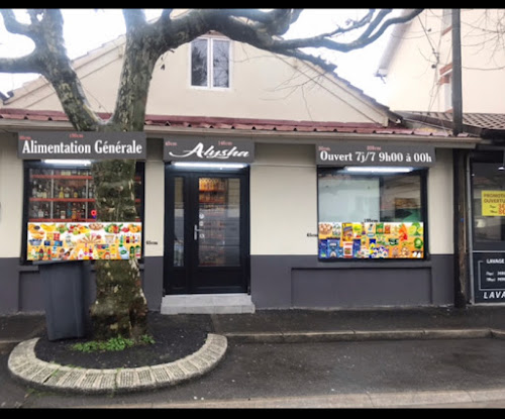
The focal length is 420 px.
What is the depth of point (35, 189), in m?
6.941
